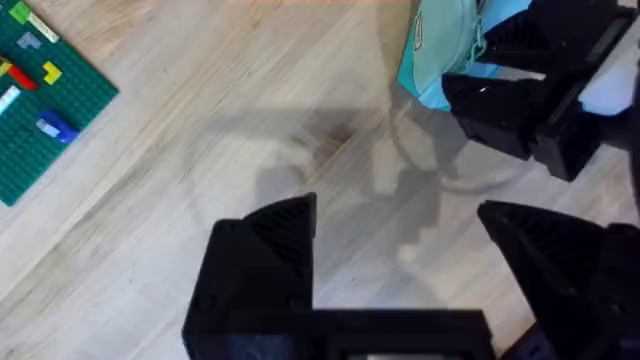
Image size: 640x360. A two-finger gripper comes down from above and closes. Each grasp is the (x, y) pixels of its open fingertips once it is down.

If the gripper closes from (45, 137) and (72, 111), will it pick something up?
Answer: Yes

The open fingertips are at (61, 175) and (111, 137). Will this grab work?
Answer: No

